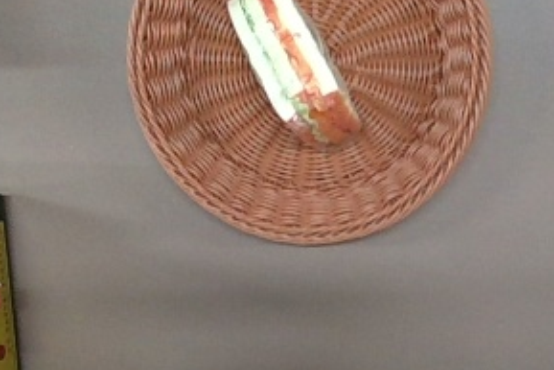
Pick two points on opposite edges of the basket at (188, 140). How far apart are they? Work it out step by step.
Physical size ≈ 29.0 cm
Edge pixels: (127, 55), (489, 55)
Size in the image = 489 − 127 = 362 px
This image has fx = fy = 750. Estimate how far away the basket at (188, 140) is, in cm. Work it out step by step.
Distance = focal length × physical size ÷ size in the image = 750 × 29.0 ÷ 362 = 60.1 cm
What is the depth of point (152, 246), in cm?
69.5
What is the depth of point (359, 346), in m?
0.714
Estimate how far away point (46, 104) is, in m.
0.664
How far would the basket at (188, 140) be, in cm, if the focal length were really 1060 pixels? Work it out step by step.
Distance = focal length × physical size ÷ size in the image = 1060 × 29.0 ÷ 362 = 84.9 cm
